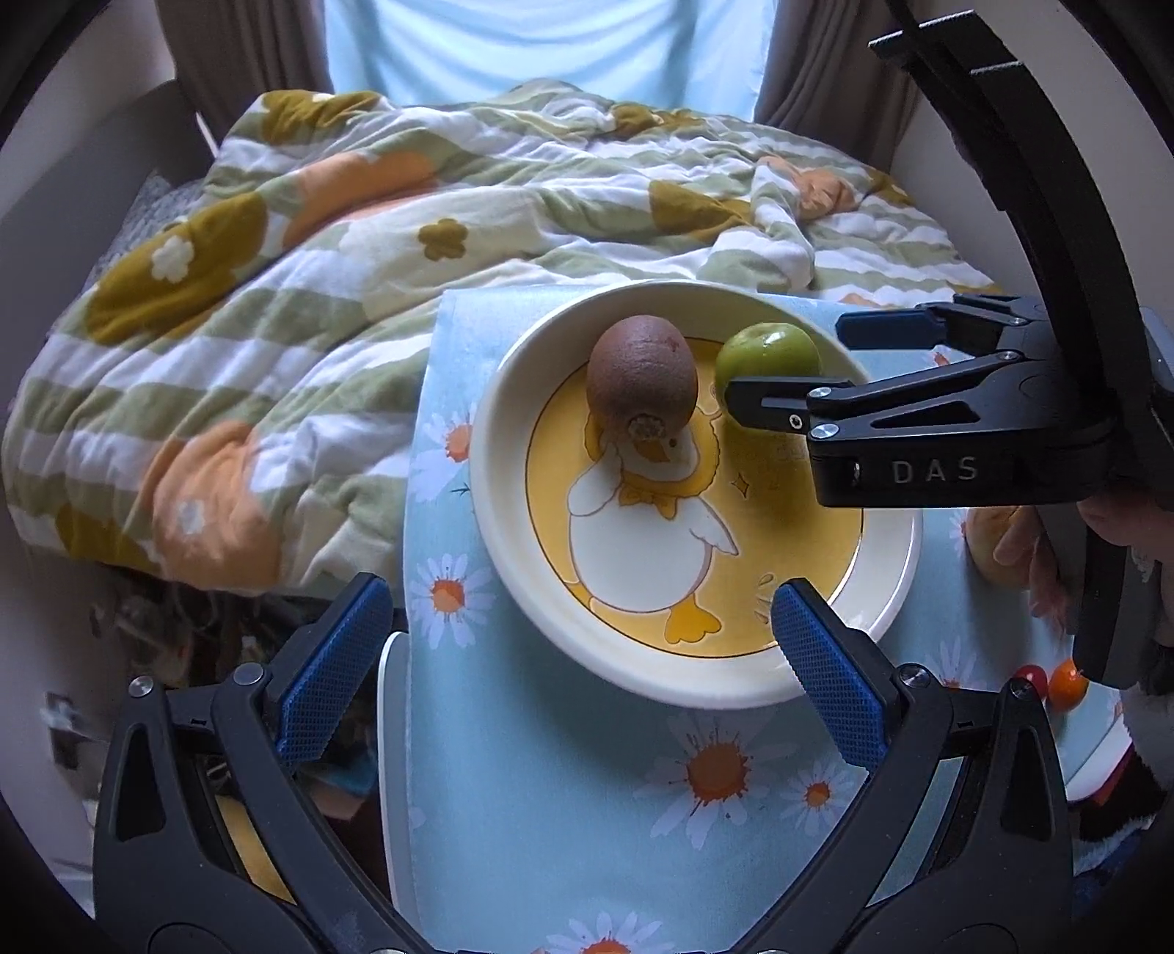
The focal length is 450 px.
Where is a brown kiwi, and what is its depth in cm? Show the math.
Position in the image: (642, 369)
Opposite edges: (586, 377), (697, 377)
Size in pixels = 697 - 586 = 111 px
Actual size ≈ 4.7 cm
Depth = focal length · actual size / size in pixels = 450 · 4.7 / 111 = 19.1 cm
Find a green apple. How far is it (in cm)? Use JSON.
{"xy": [772, 349], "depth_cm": 17.6}
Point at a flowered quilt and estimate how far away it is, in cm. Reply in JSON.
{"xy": [213, 419], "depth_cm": 41.1}
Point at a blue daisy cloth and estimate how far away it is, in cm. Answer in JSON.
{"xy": [580, 816], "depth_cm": 12.9}
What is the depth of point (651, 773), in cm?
13.9
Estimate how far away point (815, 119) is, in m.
0.959
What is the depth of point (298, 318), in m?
0.459
